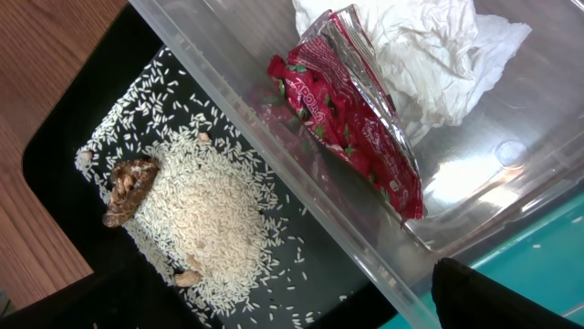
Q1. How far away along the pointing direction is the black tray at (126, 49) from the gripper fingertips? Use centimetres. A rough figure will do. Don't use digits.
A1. Seventeen centimetres.

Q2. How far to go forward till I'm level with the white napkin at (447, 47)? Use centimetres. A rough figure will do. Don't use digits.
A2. Ten centimetres.

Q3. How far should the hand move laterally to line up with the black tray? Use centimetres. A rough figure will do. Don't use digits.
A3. Left thirteen centimetres.

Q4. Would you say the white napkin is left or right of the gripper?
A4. Right.

